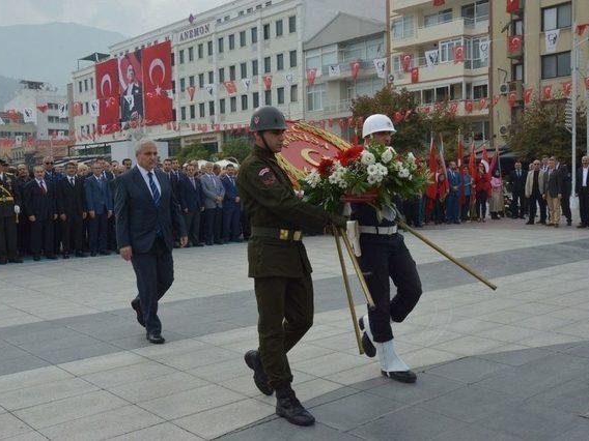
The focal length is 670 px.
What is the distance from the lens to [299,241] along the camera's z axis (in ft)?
15.4

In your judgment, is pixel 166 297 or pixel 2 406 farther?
pixel 166 297

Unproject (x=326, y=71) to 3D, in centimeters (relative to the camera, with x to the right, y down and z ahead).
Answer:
(267, -1258, 5671)

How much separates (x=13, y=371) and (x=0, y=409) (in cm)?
102

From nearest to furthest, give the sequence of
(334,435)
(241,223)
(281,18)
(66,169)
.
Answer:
1. (334,435)
2. (66,169)
3. (241,223)
4. (281,18)

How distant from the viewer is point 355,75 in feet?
161

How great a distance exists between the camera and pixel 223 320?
771cm

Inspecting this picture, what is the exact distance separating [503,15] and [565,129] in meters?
10.8

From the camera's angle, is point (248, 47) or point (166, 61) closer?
point (166, 61)

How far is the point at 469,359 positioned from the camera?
19.1ft

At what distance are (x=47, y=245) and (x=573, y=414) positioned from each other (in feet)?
40.1

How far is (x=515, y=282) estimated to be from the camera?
383 inches

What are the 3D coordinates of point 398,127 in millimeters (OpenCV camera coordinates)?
(6454, -5749, 41582)

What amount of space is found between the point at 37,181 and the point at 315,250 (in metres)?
6.07

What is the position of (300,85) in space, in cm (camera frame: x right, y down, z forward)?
(51, -1207, 5979)

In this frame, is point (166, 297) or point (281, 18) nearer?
point (166, 297)

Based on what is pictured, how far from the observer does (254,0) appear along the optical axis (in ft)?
233

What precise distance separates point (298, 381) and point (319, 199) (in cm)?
153

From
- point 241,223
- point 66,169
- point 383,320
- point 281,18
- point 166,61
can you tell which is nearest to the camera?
point 383,320

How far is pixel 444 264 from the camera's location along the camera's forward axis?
38.5ft

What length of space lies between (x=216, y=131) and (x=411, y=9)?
24.6 m

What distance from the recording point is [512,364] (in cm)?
565

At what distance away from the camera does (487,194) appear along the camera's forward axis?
22285 millimetres
